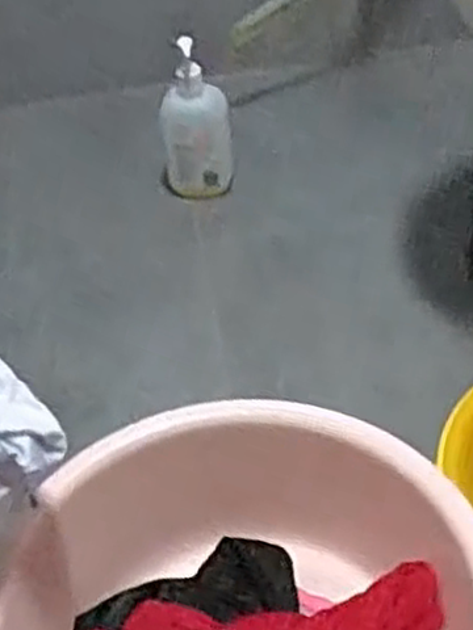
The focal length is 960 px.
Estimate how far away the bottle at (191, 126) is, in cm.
126.5
